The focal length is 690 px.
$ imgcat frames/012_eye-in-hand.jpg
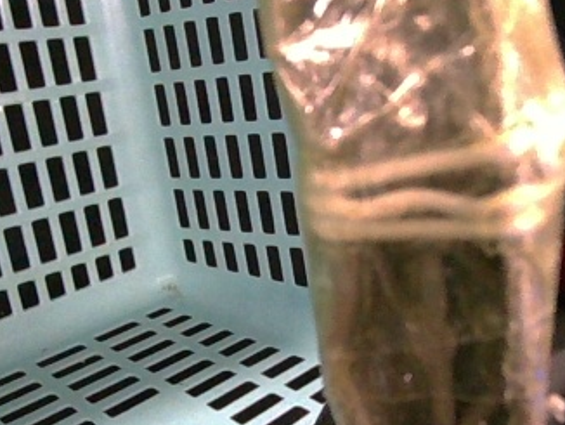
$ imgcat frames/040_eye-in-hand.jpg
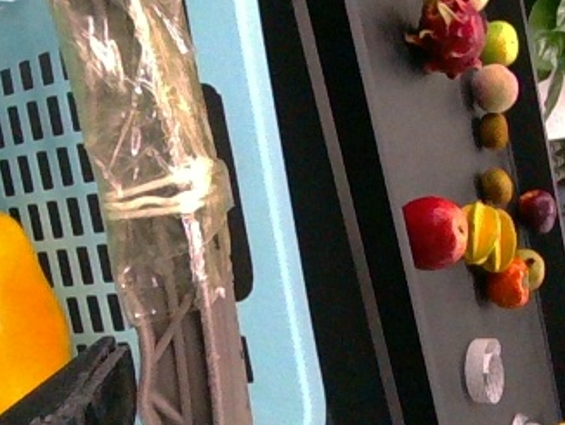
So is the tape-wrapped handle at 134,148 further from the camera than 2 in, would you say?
yes
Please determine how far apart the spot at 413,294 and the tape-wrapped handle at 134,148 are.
27 in
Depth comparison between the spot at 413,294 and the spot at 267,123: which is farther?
the spot at 413,294
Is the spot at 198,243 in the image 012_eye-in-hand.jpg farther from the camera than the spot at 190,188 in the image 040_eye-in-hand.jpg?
yes
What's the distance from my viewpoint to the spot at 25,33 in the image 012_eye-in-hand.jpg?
12 in
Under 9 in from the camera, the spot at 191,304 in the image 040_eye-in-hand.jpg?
yes
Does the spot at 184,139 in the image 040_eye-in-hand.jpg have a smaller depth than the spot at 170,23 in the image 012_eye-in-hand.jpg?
yes
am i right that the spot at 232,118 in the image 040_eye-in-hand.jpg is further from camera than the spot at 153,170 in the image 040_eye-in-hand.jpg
yes
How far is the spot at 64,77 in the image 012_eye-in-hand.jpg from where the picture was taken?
13 in
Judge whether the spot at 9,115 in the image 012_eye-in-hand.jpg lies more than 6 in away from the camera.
yes
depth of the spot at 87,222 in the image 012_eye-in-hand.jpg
14 in
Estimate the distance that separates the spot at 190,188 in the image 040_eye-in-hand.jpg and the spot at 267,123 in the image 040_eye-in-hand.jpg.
10 in
